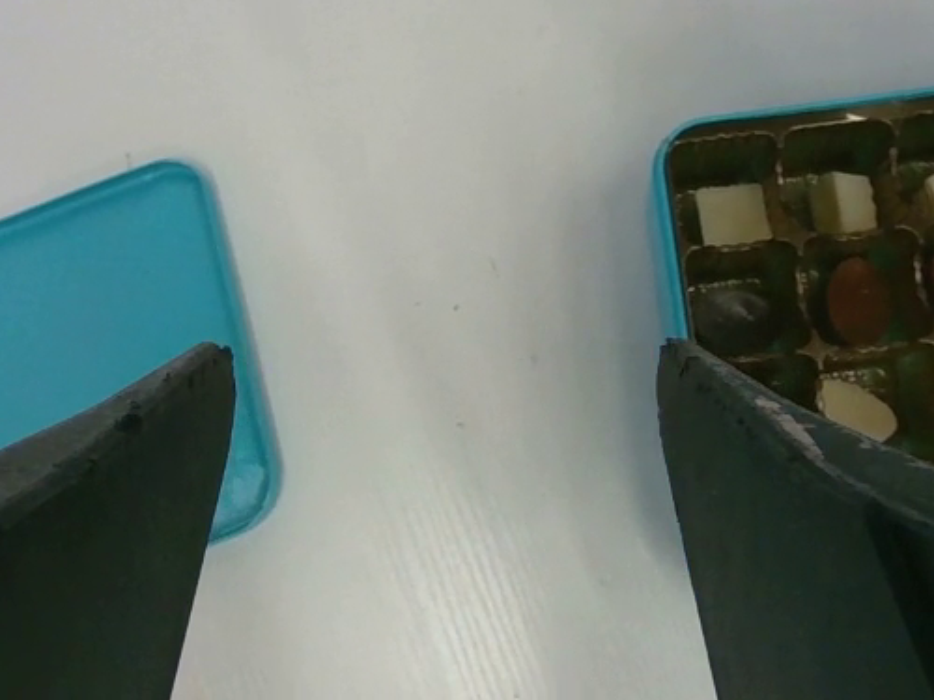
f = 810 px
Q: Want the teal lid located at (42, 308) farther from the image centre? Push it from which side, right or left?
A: Right
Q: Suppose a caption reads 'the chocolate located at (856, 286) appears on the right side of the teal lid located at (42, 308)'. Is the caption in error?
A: No
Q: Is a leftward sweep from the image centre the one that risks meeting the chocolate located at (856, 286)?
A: No
